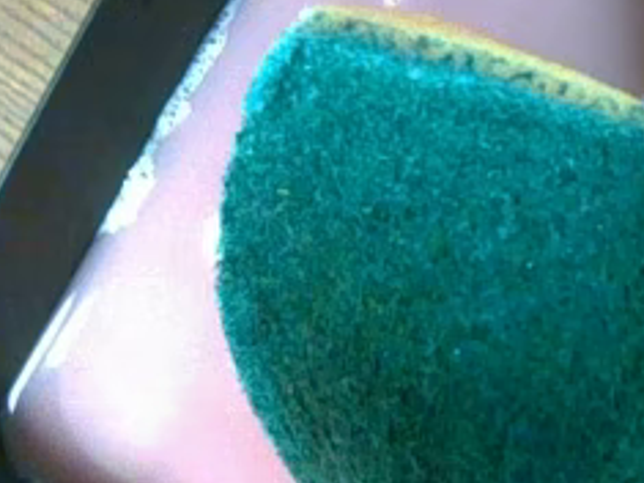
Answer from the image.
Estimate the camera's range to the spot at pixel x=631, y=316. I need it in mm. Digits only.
66
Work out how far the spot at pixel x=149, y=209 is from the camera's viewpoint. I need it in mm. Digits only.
233
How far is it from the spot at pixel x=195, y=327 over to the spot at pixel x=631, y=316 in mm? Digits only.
176
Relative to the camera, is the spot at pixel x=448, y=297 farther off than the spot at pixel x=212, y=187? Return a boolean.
False
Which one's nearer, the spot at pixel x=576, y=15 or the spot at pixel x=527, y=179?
spot at pixel x=527, y=179
